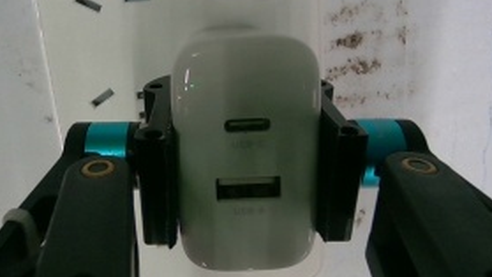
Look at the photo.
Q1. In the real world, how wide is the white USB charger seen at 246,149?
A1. 3.1 cm

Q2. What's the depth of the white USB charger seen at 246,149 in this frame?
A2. 8.6 cm

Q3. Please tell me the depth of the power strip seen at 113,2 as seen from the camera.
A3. 11.2 cm

